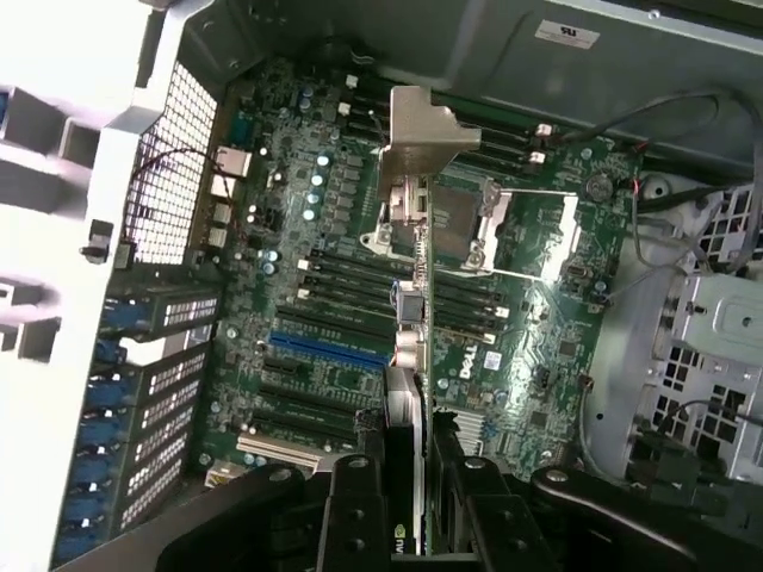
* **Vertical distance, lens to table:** 370 millimetres.
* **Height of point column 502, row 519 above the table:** 288 millimetres.
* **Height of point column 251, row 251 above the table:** 17 millimetres.
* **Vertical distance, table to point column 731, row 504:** 93 millimetres.
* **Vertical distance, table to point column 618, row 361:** 0 millimetres.
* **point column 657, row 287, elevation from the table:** 0 millimetres.
